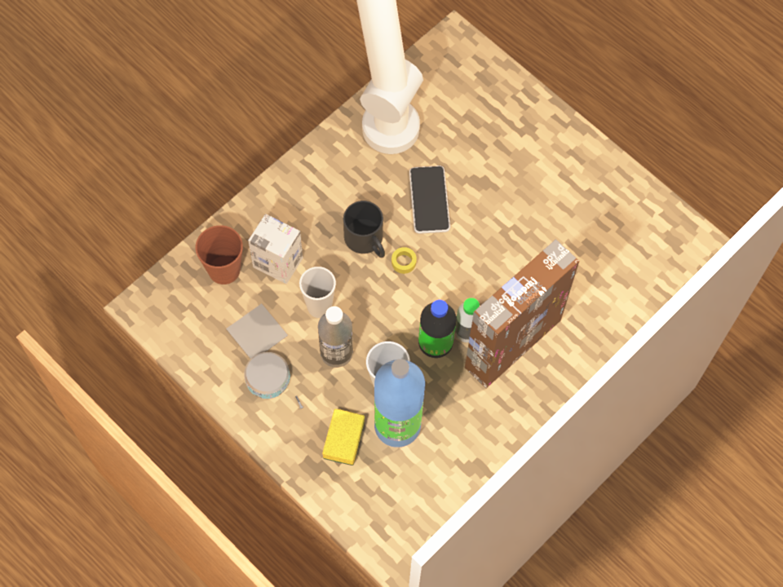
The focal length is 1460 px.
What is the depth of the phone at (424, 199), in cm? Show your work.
Real span ≈ 6.9 cm
Edges: (412, 201), (446, 198)
Apparent span = √((446 - 412)² + (201 - 198)²) = 34 px
Depth = focal length × real span / apparent span = 1460 × 6.9 / 34 = 296.3 cm
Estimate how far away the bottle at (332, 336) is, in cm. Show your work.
Real span ≈ 6.0 cm
Edges: (319, 337), (352, 336)
Apparent span = √((352 - 319)² + (337 - 336)²) = 33 px
Depth = focal length × real span / apparent span = 1460 × 6.0 / 33 = 265.5 cm
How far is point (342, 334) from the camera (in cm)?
266.4
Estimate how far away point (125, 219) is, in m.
3.72
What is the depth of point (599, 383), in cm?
228.6
